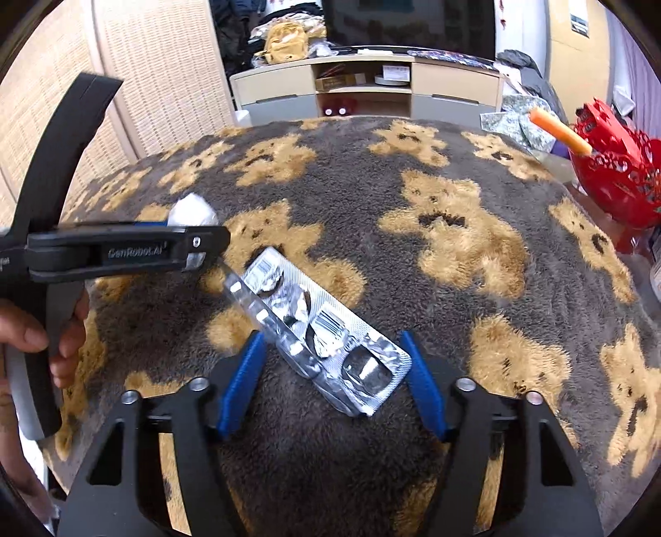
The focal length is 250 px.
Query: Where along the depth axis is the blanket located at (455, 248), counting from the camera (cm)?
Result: 15.0cm
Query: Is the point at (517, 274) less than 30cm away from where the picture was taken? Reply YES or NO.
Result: YES
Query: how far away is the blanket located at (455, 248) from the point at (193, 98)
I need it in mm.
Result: 981mm
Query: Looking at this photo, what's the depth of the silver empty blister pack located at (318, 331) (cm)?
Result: 11.8cm
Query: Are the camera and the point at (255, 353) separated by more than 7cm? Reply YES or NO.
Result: YES
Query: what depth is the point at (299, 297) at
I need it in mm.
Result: 132mm
